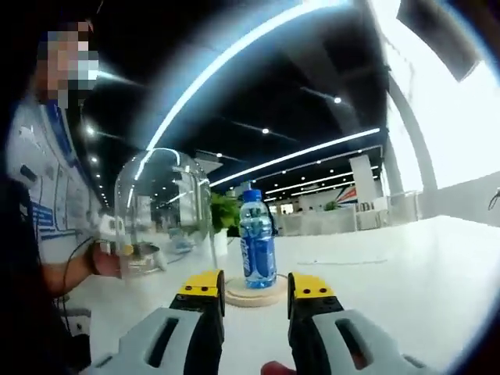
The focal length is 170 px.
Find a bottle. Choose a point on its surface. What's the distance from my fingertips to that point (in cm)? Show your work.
Where the fingertips would meet: at (270, 259), depth ≈ 12.8 cm
Bottle: at (255, 226), depth ≈ 32.0 cm
Ahead = object depth - fingertip depth = 32.0 - 12.8 = 19.2 cm
Right of the fingertips ≈ -1.3 cm
Down from the fingertips ≈ 1.3 cm
Straight-line distance = √(ahead² + right² + down²) = √(19.2² + (-1.3)² + 1.3²) = 19.3 cm
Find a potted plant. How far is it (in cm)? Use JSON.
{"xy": [224, 206], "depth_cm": 69.5}
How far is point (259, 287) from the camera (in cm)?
30.6
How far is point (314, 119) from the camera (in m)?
3.087
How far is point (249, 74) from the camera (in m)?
2.016
